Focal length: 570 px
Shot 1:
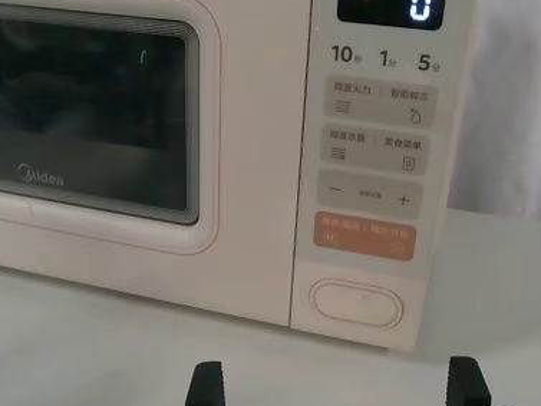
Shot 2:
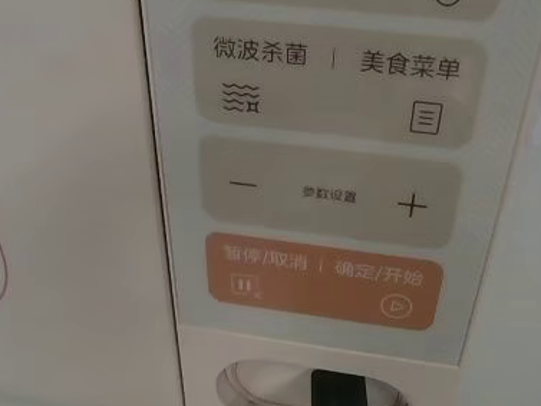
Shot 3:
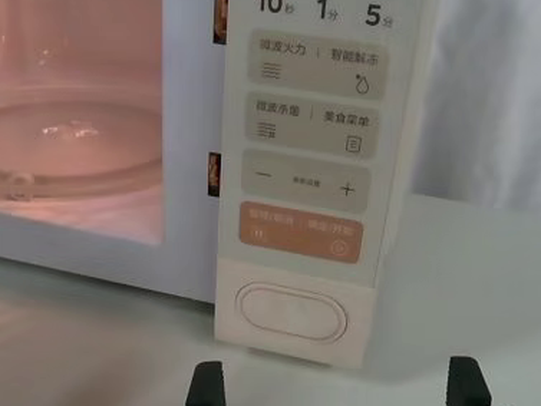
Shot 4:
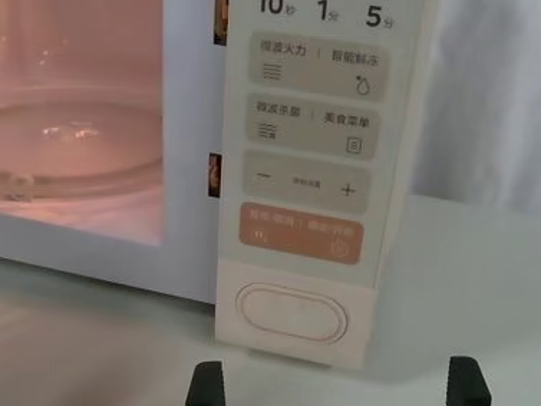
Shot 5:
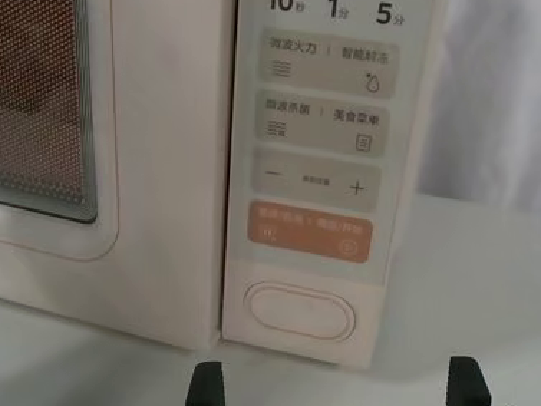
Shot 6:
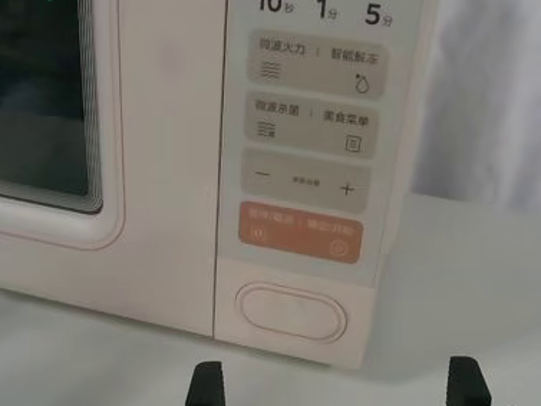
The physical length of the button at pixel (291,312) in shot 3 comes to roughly 57 mm.
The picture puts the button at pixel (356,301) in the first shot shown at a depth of 345 mm.
